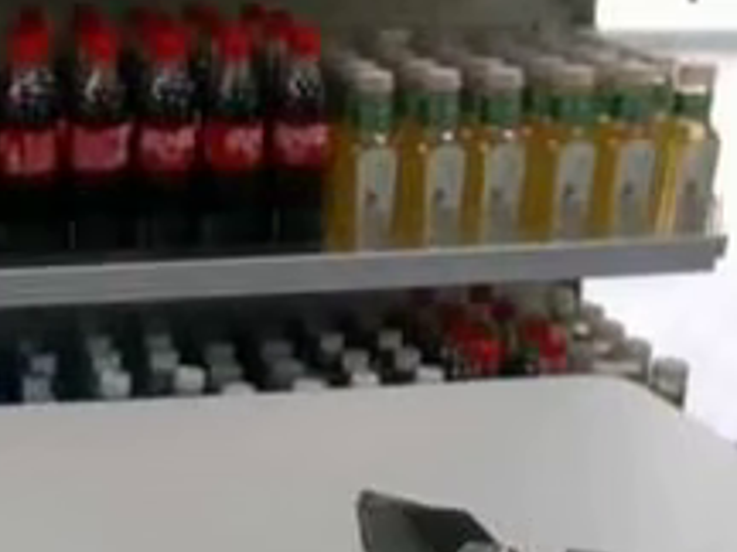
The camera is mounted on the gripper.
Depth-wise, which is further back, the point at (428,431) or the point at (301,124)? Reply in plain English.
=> Of the point at (428,431) and the point at (301,124), the camera is farther from the point at (301,124).
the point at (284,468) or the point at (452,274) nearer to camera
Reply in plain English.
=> Checking the point at (284,468) against the point at (452,274), the one with less depth is the point at (284,468).
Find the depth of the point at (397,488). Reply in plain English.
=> From the lens, the point at (397,488) is about 56.0 centimeters away.
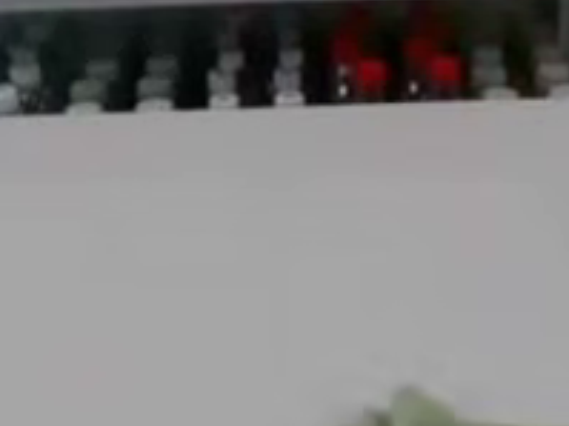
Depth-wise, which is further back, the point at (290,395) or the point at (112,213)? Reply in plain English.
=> Of the point at (290,395) and the point at (112,213), the camera is farther from the point at (112,213).
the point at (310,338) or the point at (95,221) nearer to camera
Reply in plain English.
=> Checking the point at (310,338) against the point at (95,221), the one with less depth is the point at (310,338).
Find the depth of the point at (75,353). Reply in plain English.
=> From the lens, the point at (75,353) is about 28.6 centimeters away.
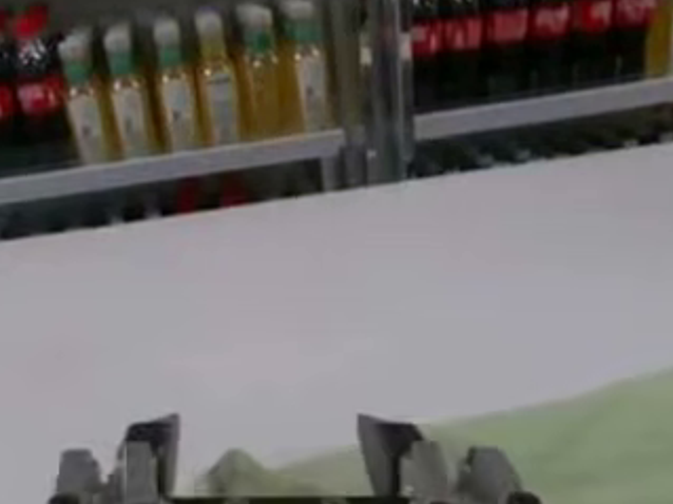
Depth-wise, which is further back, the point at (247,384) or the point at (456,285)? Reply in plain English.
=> Of the point at (247,384) and the point at (456,285), the camera is farther from the point at (456,285).
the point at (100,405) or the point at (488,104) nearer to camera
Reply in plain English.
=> Checking the point at (100,405) against the point at (488,104), the one with less depth is the point at (100,405).
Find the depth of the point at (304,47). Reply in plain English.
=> From the lens, the point at (304,47) is about 110.3 centimeters away.
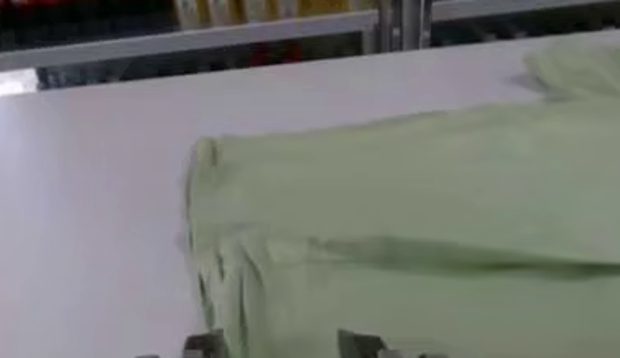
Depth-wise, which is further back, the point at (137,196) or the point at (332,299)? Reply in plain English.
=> Of the point at (137,196) and the point at (332,299), the camera is farther from the point at (137,196).
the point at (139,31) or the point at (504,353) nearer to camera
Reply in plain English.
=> Checking the point at (139,31) against the point at (504,353), the one with less depth is the point at (504,353).
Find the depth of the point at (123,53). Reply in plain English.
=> From the lens, the point at (123,53) is about 116.8 centimeters away.
